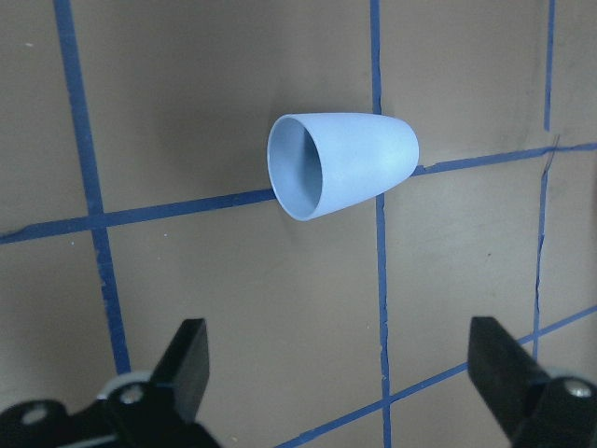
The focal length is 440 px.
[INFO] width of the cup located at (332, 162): 0.071 metres
